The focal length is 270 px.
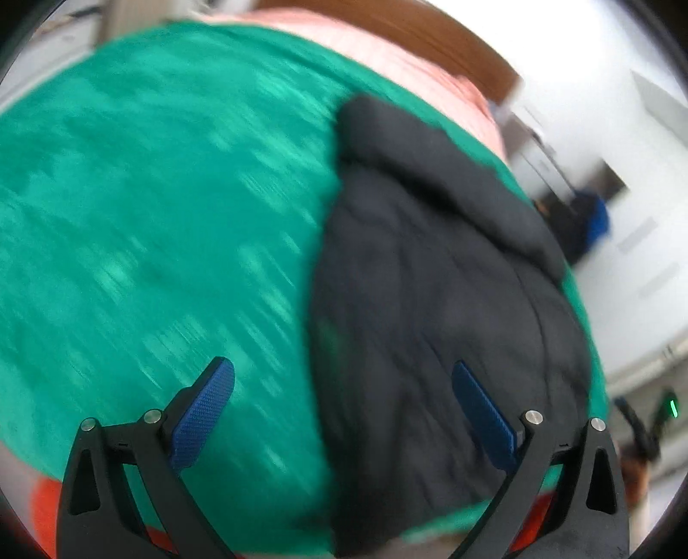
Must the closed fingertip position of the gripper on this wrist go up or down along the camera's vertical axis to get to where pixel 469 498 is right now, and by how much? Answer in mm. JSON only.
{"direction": "down", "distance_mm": 103}

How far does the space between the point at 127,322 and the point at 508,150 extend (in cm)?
219.1

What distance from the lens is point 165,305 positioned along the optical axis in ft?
0.40

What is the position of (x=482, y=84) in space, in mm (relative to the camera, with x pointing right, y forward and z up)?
(998, 1299, 1435)

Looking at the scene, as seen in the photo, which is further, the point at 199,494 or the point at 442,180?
the point at 442,180

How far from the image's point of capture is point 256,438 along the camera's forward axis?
4.54 inches

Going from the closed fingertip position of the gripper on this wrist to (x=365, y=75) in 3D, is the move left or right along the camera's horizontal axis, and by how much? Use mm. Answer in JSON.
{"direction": "right", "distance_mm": 68}

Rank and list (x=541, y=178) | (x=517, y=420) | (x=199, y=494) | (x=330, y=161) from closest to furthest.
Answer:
(x=517, y=420) → (x=199, y=494) → (x=330, y=161) → (x=541, y=178)

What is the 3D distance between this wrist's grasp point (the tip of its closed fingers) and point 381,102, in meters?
0.31

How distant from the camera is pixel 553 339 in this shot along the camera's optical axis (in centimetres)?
24.6

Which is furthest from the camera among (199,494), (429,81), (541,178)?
(541,178)

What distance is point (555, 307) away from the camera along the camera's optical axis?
0.944ft

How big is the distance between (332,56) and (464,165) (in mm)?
637

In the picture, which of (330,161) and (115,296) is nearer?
(115,296)

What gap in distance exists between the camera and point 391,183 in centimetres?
24.9

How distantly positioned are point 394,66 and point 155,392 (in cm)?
154.8

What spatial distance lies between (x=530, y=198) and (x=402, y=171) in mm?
2059

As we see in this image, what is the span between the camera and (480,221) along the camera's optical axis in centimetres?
29.5

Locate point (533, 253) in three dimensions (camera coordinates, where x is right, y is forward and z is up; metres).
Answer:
(0.293, 0.332, 0.049)

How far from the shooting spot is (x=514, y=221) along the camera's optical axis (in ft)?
1.03

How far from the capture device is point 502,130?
159.0 centimetres

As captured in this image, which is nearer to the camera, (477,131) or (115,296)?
(115,296)

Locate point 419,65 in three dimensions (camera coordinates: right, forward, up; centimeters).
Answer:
(46.5, 114.0, 131.4)

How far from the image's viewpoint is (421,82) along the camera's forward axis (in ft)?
3.58

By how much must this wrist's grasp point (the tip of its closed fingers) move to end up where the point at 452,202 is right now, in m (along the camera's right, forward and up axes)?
(0.128, 0.151, 0.131)

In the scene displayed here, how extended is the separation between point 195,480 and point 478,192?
1.270 feet

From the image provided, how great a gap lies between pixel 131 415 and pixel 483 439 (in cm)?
14.9
